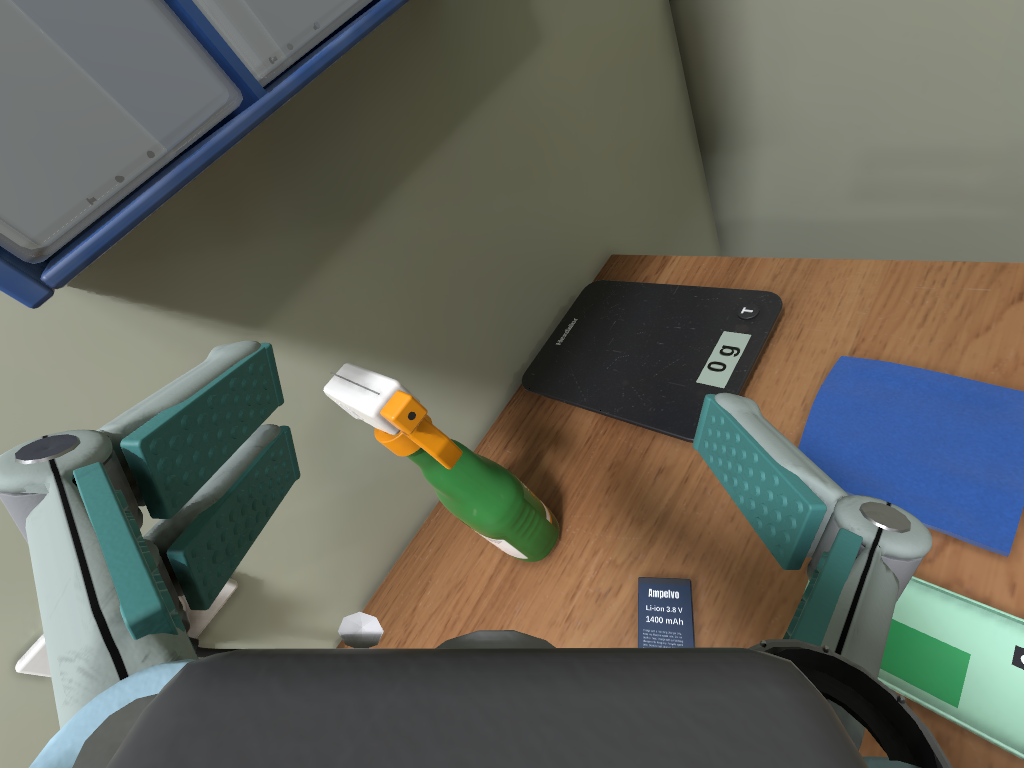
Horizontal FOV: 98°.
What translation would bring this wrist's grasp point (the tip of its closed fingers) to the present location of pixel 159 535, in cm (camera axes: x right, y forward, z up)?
(-6.8, -4.0, -2.2)

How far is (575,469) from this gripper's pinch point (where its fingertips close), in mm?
300

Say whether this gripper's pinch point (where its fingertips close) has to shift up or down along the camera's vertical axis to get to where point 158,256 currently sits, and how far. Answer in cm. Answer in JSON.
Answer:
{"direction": "up", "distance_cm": 8.8}

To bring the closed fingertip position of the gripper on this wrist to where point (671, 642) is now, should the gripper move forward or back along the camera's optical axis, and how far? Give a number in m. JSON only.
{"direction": "forward", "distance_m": 0.163}

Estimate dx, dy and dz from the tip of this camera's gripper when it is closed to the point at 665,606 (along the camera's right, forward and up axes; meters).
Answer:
(0.111, 0.178, -0.144)

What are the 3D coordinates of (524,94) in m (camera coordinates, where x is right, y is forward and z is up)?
(0.012, 0.442, 0.285)

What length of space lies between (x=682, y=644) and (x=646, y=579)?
1.80 inches

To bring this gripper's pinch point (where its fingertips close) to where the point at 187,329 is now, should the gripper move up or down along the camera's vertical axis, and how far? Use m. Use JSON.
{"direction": "up", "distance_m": 0.045}

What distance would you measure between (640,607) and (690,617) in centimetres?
3.4

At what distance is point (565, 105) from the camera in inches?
19.00

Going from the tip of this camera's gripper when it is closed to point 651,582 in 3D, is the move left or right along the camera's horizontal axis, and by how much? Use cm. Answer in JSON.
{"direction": "right", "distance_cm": 10.5}

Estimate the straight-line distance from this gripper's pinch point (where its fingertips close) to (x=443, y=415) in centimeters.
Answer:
33.3

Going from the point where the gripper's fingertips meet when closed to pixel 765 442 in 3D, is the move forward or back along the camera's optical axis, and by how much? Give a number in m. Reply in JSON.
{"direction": "back", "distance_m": 0.026}

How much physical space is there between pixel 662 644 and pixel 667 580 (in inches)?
1.61

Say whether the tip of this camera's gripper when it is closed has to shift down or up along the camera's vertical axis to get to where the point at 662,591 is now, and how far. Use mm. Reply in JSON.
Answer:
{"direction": "down", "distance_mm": 137}

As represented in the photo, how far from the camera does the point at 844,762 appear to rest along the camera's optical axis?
0.018 meters

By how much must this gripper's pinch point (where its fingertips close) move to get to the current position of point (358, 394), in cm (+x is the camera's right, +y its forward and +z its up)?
(-7.9, 11.2, 0.4)

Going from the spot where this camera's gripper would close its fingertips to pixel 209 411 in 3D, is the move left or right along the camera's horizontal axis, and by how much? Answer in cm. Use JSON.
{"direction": "left", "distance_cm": 6.0}

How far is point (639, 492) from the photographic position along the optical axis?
0.374 m

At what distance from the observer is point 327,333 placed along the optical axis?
35.8 cm
